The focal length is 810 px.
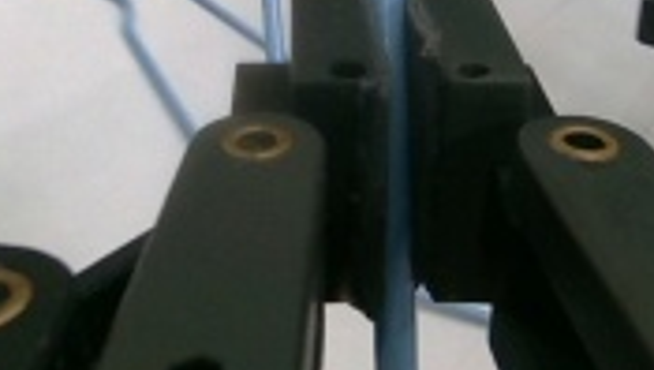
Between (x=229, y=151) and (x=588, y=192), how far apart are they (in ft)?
0.108

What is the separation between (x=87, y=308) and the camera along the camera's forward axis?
0.223 ft

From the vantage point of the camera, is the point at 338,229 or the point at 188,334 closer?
the point at 188,334

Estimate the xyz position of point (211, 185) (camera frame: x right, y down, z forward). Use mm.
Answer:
(-10, 0, 73)

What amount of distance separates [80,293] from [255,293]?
0.016 meters

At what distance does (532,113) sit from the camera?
0.287 feet

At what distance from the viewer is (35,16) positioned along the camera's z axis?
37.5 centimetres

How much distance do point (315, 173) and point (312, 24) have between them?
29mm

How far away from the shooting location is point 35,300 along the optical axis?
64 mm

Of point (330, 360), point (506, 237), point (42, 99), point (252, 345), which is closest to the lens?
point (252, 345)

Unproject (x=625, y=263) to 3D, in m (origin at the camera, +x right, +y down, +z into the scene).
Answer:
(0.023, 0.006, 0.064)

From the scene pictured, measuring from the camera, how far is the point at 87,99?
356mm

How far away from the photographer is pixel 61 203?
32.0 centimetres

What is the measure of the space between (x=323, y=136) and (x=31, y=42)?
31.2 centimetres

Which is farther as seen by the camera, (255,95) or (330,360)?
(330,360)

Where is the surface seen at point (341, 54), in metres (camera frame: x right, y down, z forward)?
(0.002, -0.015, 0.091)

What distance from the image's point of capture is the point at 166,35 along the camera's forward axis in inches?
15.59

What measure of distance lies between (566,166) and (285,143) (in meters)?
0.027

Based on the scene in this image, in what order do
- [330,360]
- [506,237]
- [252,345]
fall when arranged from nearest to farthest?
[252,345], [506,237], [330,360]

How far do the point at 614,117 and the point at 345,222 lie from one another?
42.1cm

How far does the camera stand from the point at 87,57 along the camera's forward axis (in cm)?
37.0

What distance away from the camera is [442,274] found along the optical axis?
0.095 m
